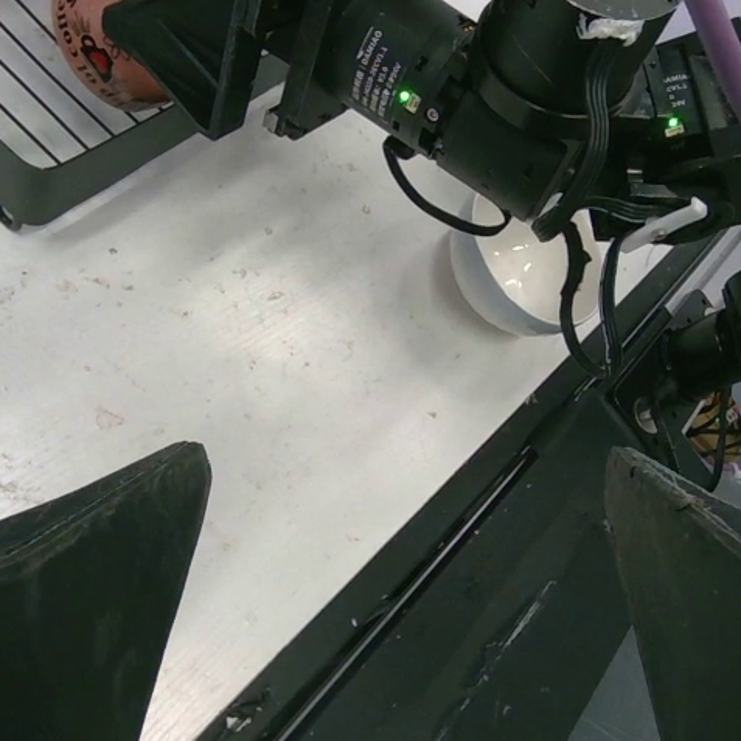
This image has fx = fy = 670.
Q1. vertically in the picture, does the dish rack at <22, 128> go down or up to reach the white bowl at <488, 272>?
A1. down

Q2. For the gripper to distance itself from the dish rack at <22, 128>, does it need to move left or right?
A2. right

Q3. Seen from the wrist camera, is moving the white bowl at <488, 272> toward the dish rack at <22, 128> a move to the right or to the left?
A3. left

